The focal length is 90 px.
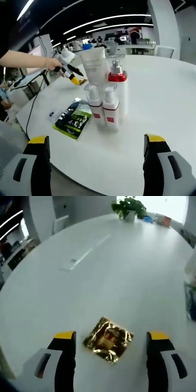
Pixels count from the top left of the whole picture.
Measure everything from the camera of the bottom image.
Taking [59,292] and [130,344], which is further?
[59,292]

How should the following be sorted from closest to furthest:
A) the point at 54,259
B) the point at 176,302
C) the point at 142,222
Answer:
the point at 176,302
the point at 54,259
the point at 142,222

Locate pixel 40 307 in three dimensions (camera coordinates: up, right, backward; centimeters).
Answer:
(-3.5, -14.8, -18.3)

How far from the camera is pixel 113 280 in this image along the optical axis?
0.192 m

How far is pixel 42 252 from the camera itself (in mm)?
389

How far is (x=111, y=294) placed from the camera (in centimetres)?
17.3

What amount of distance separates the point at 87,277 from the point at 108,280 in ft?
0.165

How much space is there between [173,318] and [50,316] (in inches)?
10.32

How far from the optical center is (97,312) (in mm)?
158

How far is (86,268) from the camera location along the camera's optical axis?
0.750 feet

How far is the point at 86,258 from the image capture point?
0.256m

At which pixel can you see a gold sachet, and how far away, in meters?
(108, 339), 0.128 meters

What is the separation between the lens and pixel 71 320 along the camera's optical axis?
15.7 cm

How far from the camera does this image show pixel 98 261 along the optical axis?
0.783 ft

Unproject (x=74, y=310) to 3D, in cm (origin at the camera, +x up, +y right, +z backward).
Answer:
(-3.2, -4.8, -16.7)

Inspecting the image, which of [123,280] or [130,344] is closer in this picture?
[130,344]

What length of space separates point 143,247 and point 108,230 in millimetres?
268

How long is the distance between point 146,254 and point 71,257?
255 millimetres
